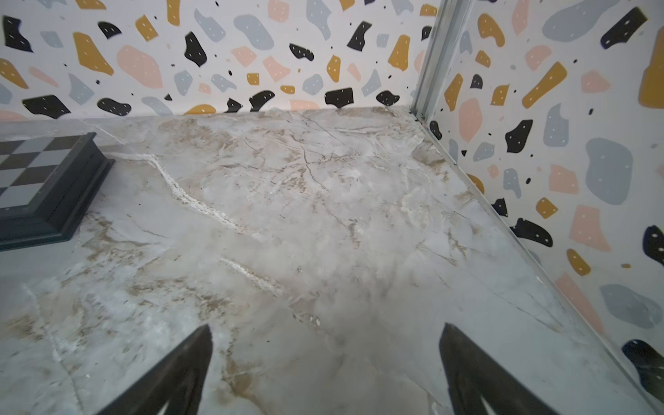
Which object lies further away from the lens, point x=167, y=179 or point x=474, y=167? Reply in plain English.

Point x=474, y=167 is more distant.

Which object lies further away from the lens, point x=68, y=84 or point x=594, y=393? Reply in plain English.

Point x=68, y=84 is more distant.

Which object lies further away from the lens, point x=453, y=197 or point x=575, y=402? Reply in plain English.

Point x=453, y=197 is more distant.

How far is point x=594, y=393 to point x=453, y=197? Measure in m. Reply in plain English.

0.184 m

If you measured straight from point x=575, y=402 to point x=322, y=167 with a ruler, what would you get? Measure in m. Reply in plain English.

The distance is about 0.295 m.

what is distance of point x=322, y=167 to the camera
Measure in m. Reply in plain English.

Its depth is about 0.317 m.

